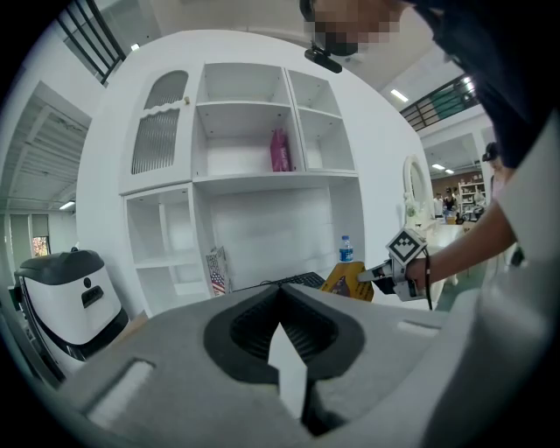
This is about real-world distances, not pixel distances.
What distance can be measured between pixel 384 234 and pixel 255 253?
1.023 metres

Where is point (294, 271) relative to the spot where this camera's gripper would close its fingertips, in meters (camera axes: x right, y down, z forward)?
(0.077, 0.244, 0.657)

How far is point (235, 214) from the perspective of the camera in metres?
0.688

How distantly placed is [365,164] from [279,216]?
771mm

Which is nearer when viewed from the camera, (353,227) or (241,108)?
(241,108)

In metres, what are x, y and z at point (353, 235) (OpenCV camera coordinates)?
(0.392, 0.070, 0.649)

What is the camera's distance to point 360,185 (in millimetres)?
567

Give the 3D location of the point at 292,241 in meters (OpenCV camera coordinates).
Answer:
(0.072, 0.108, 0.767)

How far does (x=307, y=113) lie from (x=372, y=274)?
67.8cm

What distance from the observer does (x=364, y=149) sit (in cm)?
85.3

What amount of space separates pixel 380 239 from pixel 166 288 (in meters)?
1.407

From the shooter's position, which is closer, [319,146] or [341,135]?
[341,135]

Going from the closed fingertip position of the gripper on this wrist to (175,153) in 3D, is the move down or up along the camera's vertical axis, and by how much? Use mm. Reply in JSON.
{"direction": "up", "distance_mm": 280}

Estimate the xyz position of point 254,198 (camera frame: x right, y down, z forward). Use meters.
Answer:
(-0.143, -0.134, 0.707)

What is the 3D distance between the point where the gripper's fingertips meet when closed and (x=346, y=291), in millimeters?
292

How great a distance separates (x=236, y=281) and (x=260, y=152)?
0.704 meters

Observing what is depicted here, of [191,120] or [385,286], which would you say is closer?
[385,286]

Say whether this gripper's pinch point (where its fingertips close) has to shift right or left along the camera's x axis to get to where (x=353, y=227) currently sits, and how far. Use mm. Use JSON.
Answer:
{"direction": "right", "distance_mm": 377}

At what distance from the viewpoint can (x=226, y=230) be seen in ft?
2.230

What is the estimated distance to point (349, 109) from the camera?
82.4 cm

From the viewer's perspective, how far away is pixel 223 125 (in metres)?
0.512

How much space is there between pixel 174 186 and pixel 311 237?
0.720 meters

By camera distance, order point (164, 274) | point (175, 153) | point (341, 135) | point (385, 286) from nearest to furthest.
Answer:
point (385, 286) → point (175, 153) → point (164, 274) → point (341, 135)

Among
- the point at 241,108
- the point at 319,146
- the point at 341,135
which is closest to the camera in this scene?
the point at 241,108

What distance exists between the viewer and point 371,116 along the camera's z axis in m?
0.892

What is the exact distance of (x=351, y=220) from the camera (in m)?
0.654

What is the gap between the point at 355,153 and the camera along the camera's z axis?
829mm
